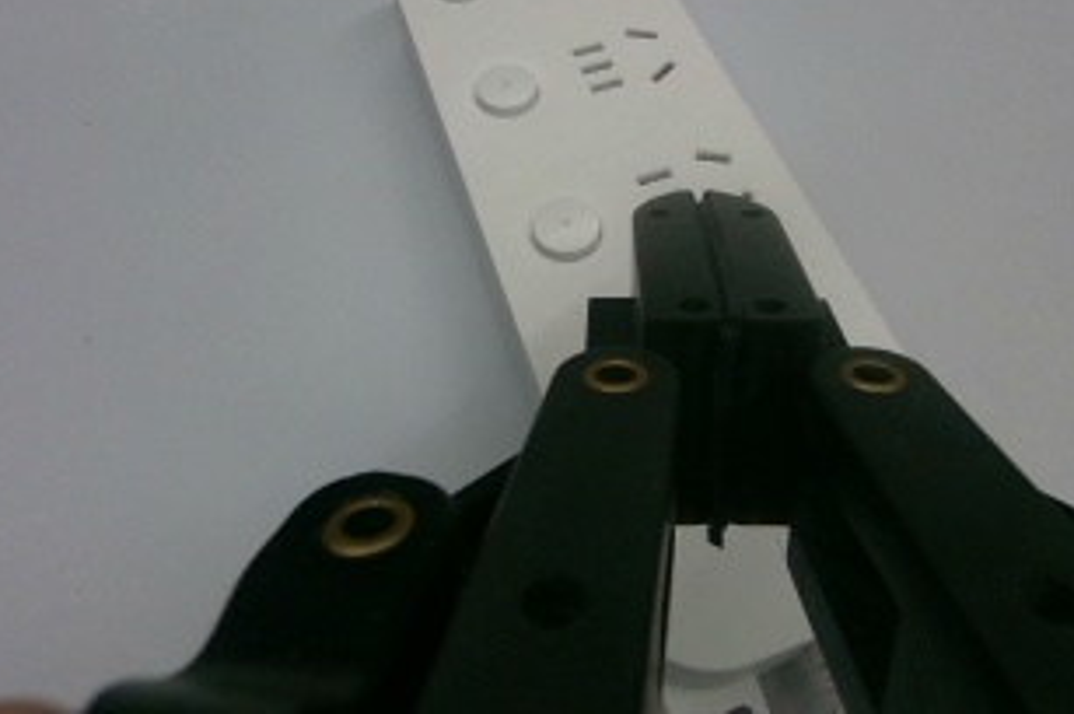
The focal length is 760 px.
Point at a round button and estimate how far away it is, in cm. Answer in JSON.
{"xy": [568, 229], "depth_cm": 15.9}
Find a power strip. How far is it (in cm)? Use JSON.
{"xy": [592, 85], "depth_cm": 18.2}
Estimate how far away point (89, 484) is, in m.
0.160
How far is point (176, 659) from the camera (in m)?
0.144
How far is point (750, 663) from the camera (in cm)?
12.1
